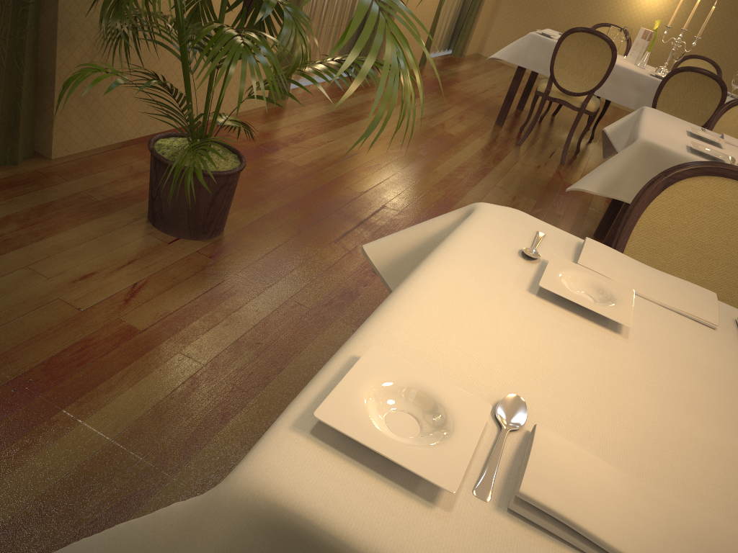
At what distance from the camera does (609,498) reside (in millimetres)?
668

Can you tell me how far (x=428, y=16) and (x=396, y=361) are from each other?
591 cm

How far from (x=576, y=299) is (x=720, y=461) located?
325mm

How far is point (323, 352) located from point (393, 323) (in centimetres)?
118

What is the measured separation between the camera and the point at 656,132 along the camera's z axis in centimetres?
279

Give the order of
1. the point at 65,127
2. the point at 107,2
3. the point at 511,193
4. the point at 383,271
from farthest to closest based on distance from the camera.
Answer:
the point at 511,193, the point at 65,127, the point at 107,2, the point at 383,271

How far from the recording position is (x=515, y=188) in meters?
4.05

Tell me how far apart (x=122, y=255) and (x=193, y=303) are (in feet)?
1.09

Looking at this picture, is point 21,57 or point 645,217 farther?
point 21,57

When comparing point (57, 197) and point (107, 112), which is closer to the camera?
point (57, 197)

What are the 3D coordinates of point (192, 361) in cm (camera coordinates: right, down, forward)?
(-50, 24, 182)

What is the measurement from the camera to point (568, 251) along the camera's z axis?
1288 mm

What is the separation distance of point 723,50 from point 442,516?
843cm

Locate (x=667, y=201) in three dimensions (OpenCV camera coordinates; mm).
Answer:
(737, -186, 1577)

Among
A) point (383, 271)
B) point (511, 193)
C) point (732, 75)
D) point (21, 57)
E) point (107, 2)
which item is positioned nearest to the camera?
point (383, 271)

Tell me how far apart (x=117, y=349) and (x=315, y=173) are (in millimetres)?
1734

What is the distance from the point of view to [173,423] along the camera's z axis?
5.27ft

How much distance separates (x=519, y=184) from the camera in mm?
4134

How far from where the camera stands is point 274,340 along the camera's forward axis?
2.01 metres

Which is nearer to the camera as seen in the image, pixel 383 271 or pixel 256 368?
pixel 383 271

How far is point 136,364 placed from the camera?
5.72 feet

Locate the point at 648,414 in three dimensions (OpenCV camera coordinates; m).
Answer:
(0.38, 0.19, 0.87)

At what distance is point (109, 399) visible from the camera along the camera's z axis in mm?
1609
